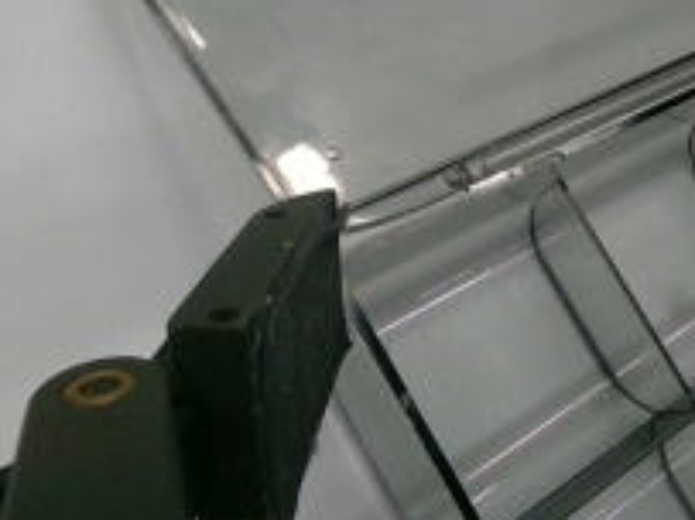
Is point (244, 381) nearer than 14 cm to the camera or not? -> Yep.
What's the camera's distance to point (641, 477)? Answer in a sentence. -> It's 16.7 cm away.
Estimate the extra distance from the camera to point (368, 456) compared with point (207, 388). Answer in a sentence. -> The gap is 8.6 cm.
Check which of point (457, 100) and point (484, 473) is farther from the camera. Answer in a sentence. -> Point (457, 100) is deeper.
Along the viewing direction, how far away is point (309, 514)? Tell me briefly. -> 15.4 cm or so.
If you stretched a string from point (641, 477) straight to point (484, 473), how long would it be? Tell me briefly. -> Around 3.9 cm.
